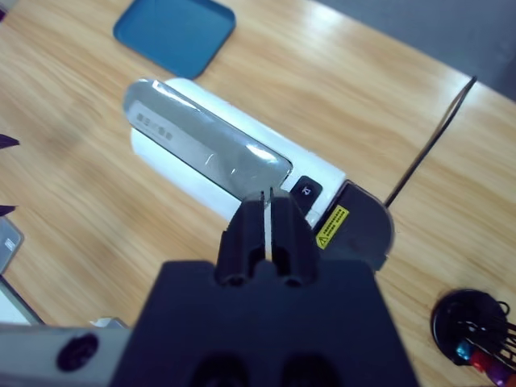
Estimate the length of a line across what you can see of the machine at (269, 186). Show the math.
Physical span ≈ 28.1 cm
Edge pixels: (124, 100), (385, 255)
Span in the image = sqrt((385 - 124)^2 + (255 - 100)^2) = 304 px
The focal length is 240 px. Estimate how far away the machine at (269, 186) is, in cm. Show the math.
Depth = focal length * physical span / span in the image = 240 * 28.1 / 304 = 22.2 cm
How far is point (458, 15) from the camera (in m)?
1.168
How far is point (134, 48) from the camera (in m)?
0.487
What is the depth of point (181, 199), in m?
0.438
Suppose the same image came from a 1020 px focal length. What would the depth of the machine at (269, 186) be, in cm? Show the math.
Depth = focal length * physical span / span in the image = 1020 * 28.1 / 304 = 94.3 cm
